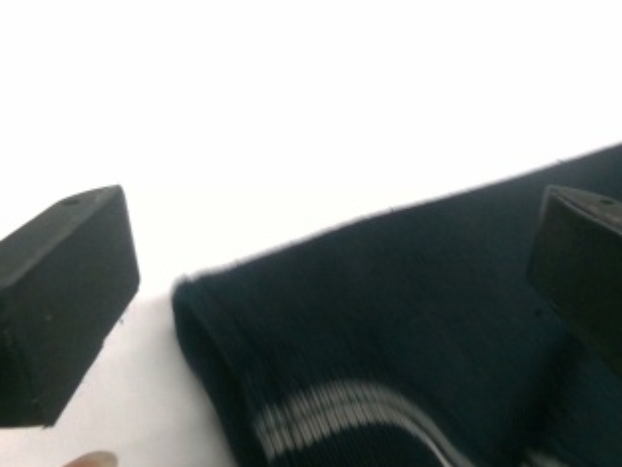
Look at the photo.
**Is the point at (303, 38) less than 10 centimeters from the camera? Answer yes or no.**
No

**Give me the depth of the point at (138, 110). I need it in cm.**
20.5 centimeters

**Estimate the distance from the camera to the point at (122, 358). I need it in cm.**
13.8 centimeters

